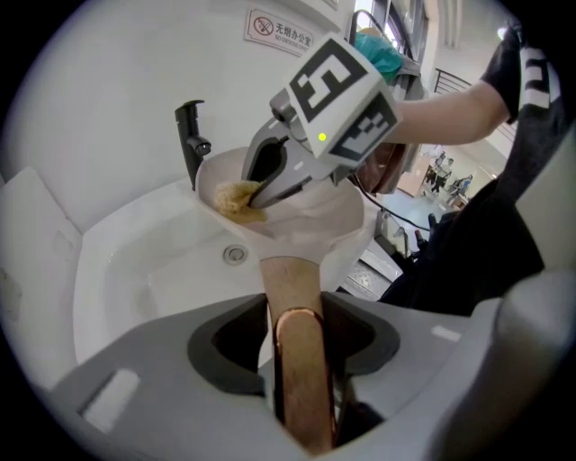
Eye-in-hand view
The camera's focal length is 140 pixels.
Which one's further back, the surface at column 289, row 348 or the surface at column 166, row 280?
The surface at column 166, row 280
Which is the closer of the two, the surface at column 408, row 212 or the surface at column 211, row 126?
The surface at column 211, row 126
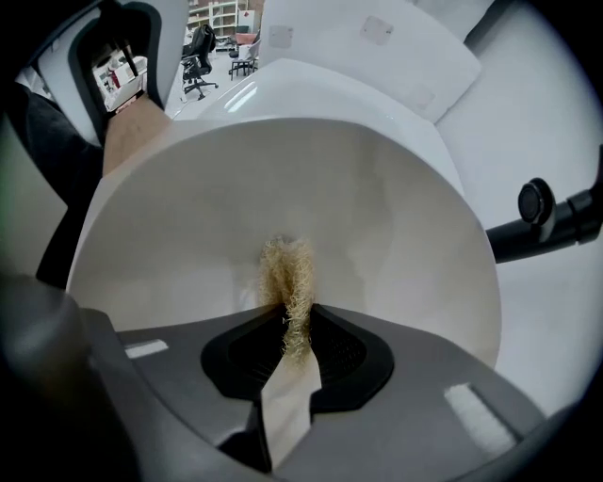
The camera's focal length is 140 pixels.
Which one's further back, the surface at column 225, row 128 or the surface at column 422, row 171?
The surface at column 422, row 171
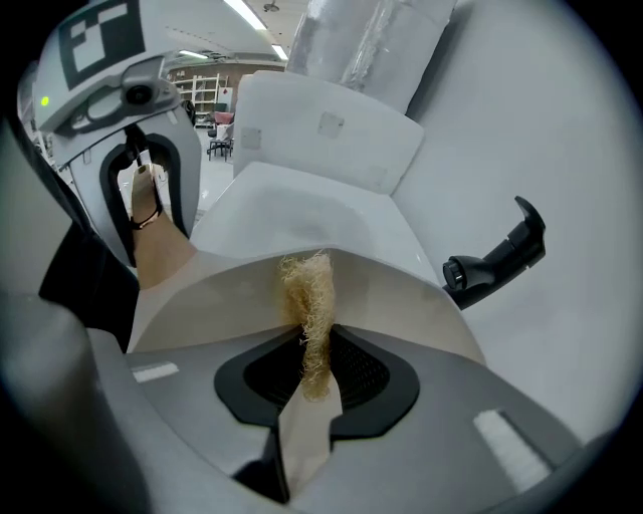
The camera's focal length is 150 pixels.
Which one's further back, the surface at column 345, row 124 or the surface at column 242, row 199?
The surface at column 345, row 124
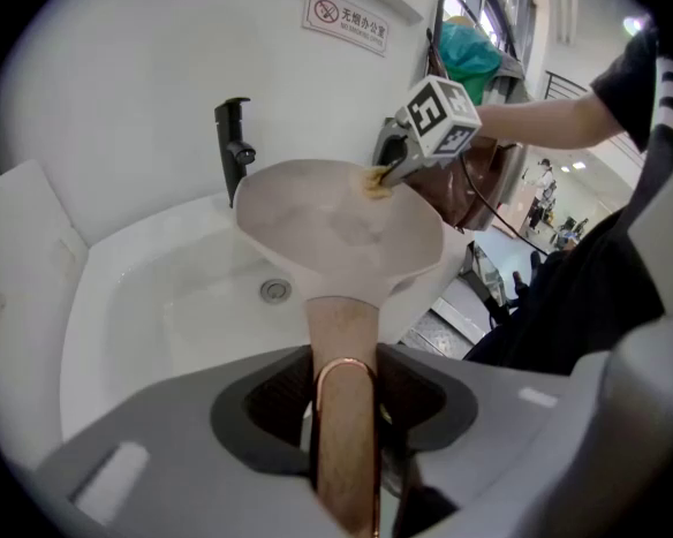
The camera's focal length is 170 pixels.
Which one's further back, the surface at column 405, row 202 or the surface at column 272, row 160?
The surface at column 272, row 160
